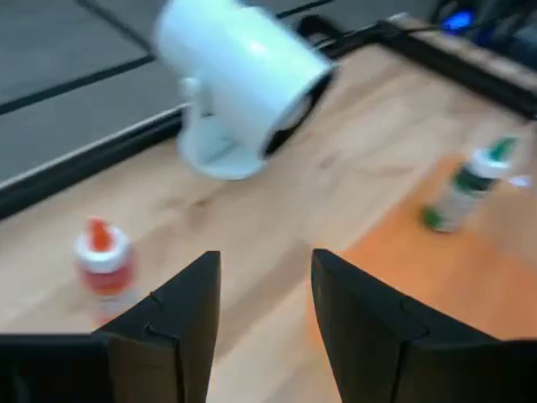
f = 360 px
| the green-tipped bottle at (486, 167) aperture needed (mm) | 35 |
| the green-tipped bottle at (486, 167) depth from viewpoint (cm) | 33.3 |
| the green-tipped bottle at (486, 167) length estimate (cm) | 12.1 |
